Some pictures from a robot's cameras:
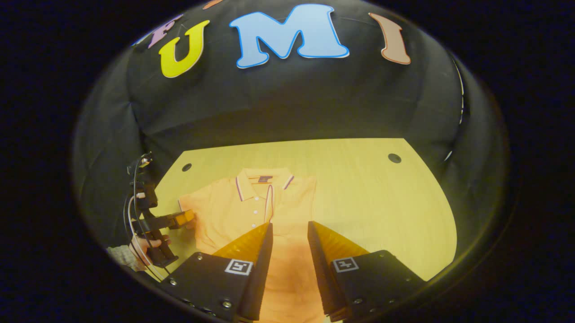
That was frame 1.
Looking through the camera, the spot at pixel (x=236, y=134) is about 586 mm away.
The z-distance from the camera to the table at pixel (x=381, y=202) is 313 mm.
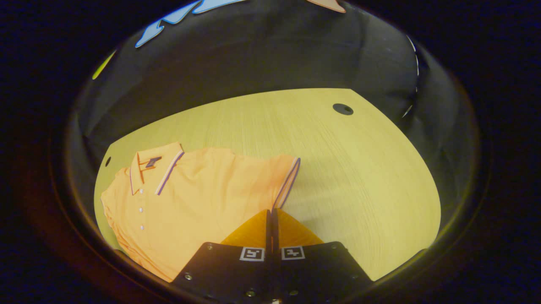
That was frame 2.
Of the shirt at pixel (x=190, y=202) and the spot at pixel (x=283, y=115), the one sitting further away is the spot at pixel (x=283, y=115).
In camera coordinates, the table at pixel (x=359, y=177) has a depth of 172 mm.
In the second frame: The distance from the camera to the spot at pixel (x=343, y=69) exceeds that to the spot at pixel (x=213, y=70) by 45 mm.
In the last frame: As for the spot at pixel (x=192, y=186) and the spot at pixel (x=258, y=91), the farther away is the spot at pixel (x=258, y=91).
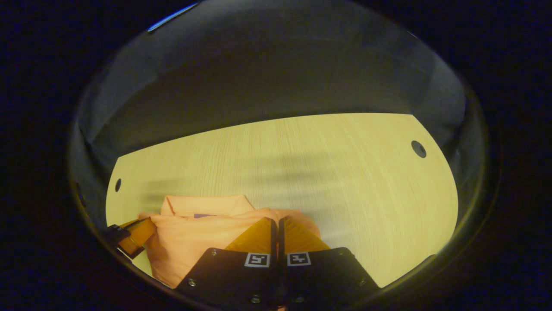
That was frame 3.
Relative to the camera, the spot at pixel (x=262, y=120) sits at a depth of 397 mm.
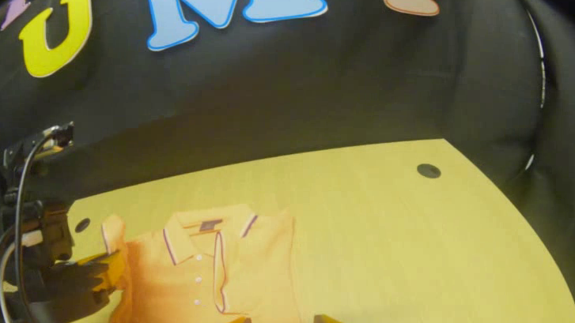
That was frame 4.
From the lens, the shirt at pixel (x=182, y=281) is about 317 mm away.
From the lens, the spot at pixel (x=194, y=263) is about 350 mm away.
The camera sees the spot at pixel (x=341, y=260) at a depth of 330 mm.
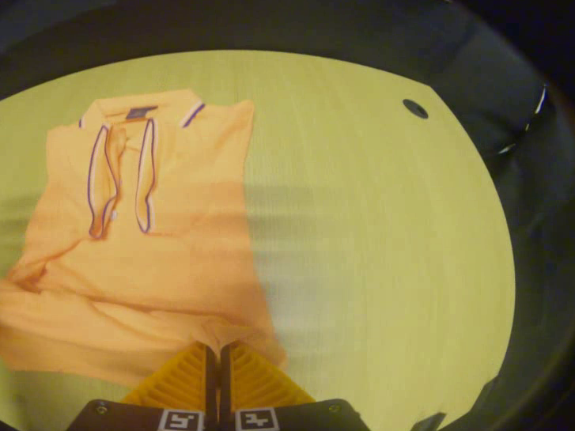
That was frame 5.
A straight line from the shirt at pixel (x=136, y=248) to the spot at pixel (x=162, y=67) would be 389 mm long.
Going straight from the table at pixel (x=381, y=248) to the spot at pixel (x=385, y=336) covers 103 mm.
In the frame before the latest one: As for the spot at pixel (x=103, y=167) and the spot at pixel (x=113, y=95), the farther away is the spot at pixel (x=103, y=167).
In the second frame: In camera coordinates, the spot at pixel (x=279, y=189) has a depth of 173 mm.
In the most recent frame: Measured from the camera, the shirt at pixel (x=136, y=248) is 200 mm away.
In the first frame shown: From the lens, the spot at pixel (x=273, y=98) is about 453 mm away.
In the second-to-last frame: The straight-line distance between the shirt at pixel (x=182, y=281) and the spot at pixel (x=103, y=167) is 488 mm.
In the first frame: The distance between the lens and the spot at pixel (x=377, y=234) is 245 mm.
